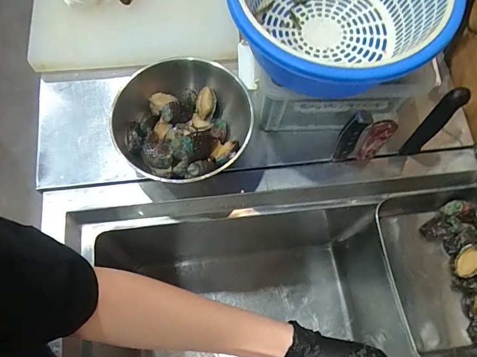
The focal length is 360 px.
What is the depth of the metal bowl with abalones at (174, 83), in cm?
59.9
